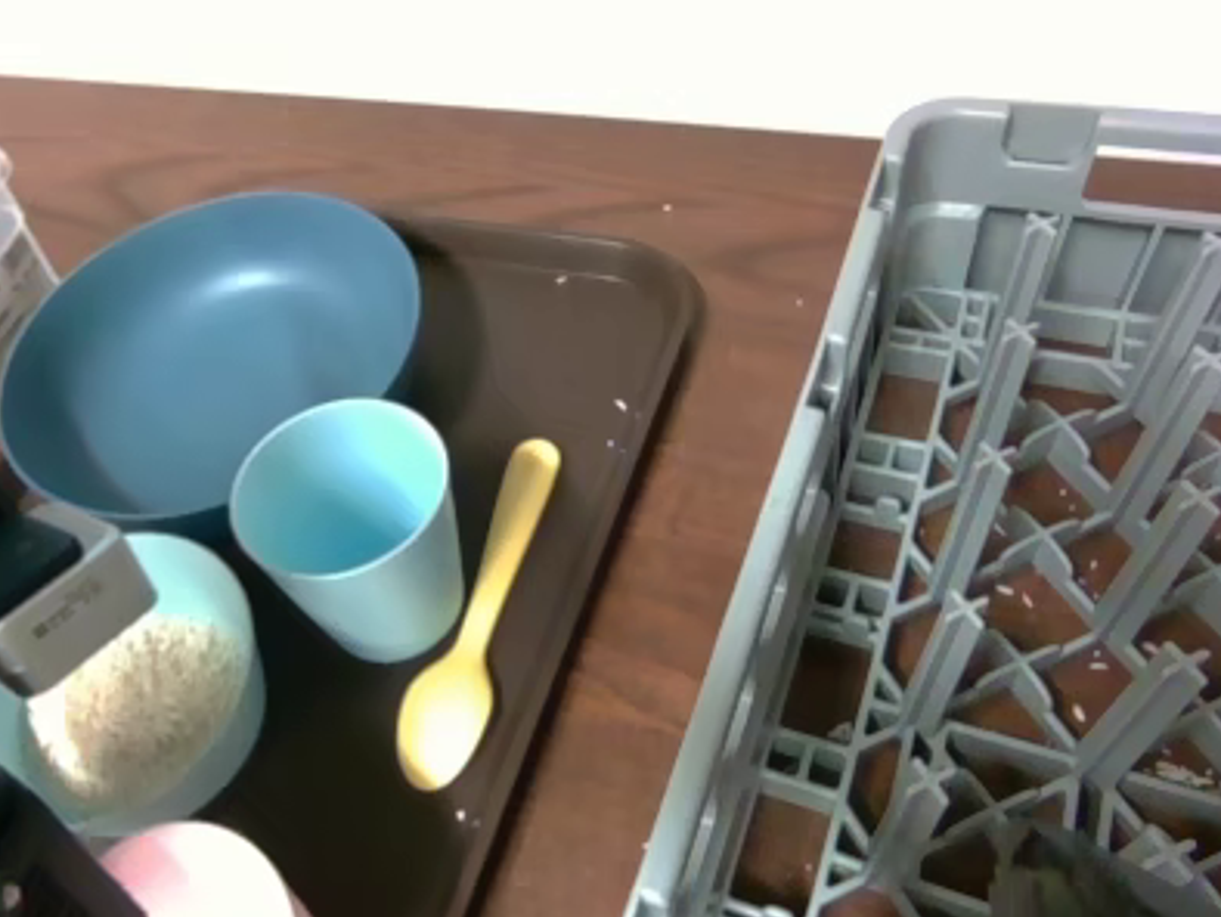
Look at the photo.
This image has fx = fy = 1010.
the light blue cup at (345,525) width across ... 95 mm.
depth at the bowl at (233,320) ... 524 mm.
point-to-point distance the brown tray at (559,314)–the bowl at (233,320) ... 170 mm.
